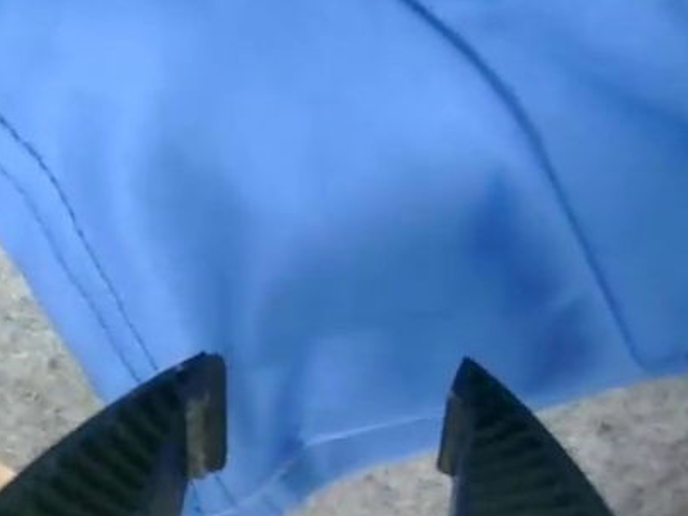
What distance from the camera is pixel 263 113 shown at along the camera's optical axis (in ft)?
0.42

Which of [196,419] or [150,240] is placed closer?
[196,419]

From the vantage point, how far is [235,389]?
151mm

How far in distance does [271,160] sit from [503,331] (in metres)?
0.05

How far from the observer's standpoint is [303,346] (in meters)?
0.14

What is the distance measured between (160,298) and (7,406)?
5.0 centimetres

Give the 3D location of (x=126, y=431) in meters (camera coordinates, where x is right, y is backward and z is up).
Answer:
(-0.031, -0.106, -0.025)

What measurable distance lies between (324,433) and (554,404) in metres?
0.05

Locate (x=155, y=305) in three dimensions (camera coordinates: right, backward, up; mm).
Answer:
(-36, -146, -9)

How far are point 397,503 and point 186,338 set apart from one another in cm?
6.6

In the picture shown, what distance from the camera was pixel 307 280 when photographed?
137mm

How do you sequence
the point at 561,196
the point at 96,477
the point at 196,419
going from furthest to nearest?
1. the point at 561,196
2. the point at 196,419
3. the point at 96,477

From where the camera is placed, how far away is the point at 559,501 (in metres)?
0.10

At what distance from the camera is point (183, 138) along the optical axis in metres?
0.13

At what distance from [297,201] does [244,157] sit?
12mm

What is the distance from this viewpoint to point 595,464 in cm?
17.1

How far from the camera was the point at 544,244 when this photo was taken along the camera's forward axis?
0.14m

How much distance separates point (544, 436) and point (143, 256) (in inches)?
3.01

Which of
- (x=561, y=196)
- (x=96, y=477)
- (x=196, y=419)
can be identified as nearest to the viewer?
(x=96, y=477)

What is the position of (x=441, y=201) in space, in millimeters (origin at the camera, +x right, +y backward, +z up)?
(17, -134, 10)

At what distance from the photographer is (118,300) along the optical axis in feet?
0.49

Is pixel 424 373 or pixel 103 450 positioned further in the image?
pixel 424 373

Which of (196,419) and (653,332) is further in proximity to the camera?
(653,332)
